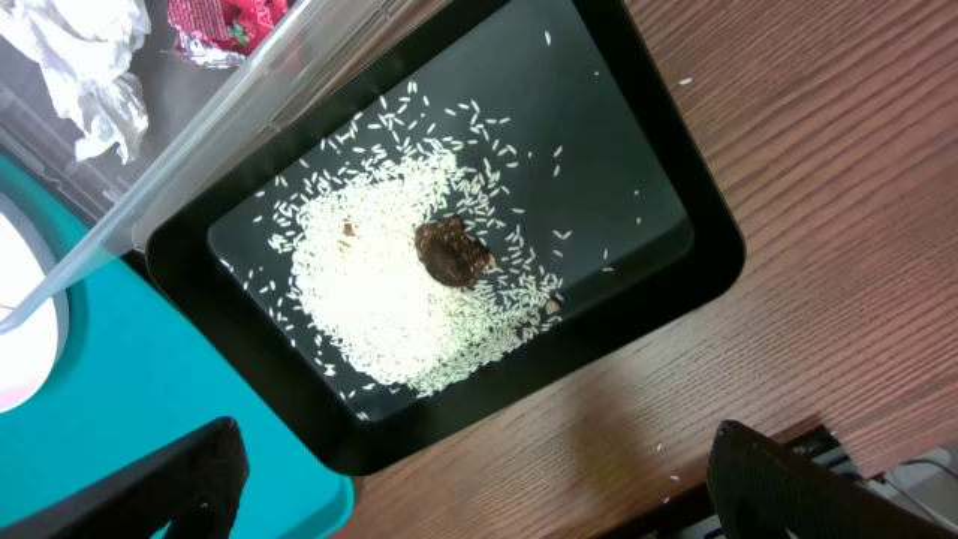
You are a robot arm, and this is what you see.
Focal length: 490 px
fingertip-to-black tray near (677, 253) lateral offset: right 11.5 cm
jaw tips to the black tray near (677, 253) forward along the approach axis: 18.5 cm
